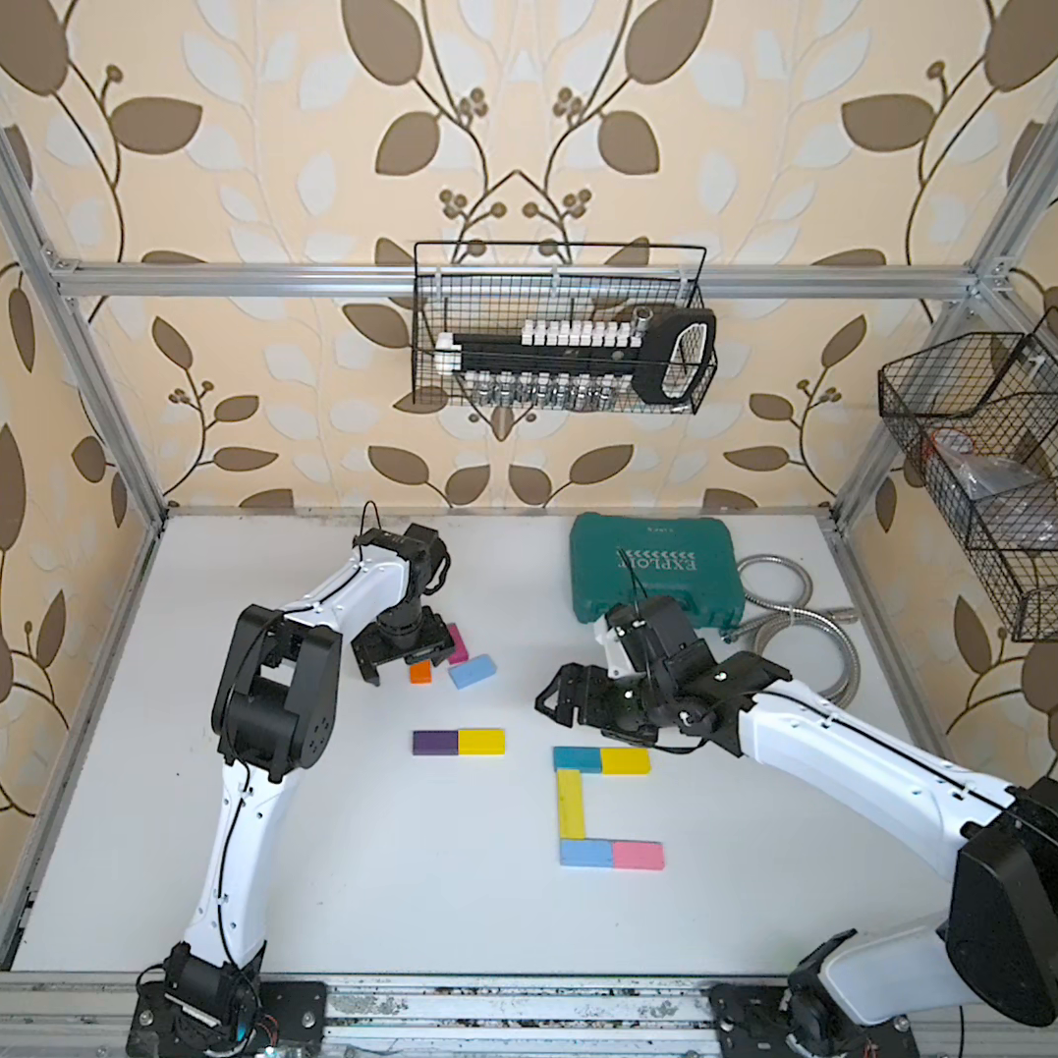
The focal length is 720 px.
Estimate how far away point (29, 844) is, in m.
0.925
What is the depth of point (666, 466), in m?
1.199
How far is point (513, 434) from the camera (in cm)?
115.4
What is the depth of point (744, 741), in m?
0.592
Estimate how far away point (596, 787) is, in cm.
91.9
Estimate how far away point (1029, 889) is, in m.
0.420
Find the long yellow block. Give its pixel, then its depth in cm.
(572, 782), 91.9 cm
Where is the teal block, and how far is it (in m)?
(563, 759), 0.931 m
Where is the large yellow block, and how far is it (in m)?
(484, 741), 0.949 m
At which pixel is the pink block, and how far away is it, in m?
(629, 855), 0.852 m
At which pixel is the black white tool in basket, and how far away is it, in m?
(668, 355), 0.853 m
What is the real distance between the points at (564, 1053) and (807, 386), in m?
0.943
